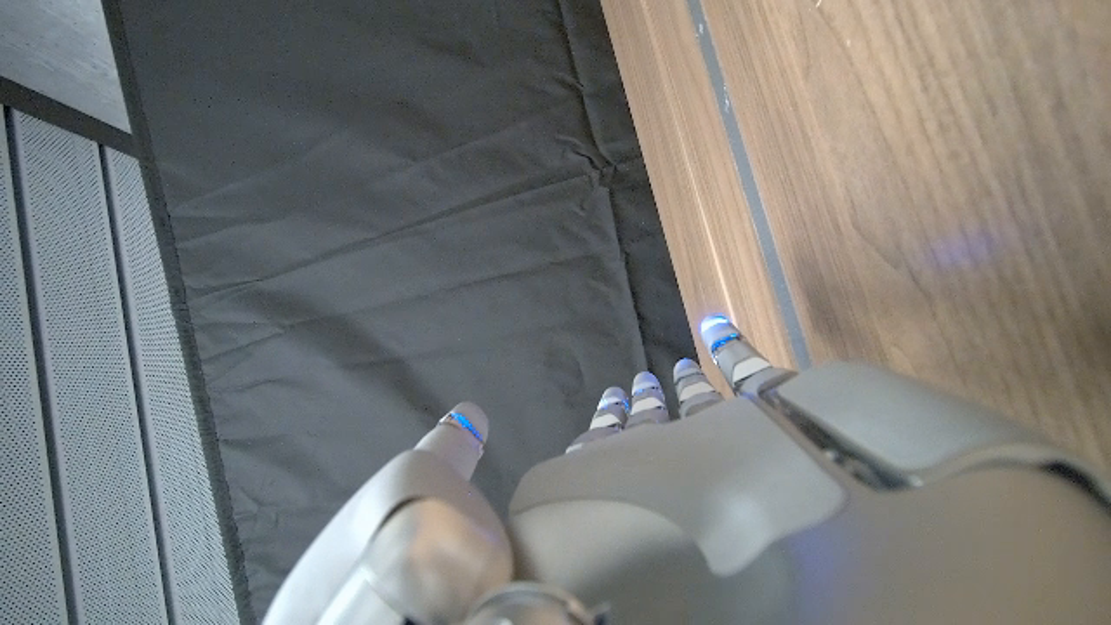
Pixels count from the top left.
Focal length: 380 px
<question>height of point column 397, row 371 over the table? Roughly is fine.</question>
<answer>about 443 millimeters</answer>
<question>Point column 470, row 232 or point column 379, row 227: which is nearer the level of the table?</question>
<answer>point column 470, row 232</answer>
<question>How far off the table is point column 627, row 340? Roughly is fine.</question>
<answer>about 79 millimeters</answer>
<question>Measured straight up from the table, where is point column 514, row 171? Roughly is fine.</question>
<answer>about 179 millimeters</answer>
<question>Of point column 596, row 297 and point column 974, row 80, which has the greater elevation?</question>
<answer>point column 596, row 297</answer>
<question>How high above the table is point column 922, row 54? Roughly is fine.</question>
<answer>about 0 millimeters</answer>
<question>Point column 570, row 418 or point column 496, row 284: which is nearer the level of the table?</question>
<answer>point column 570, row 418</answer>
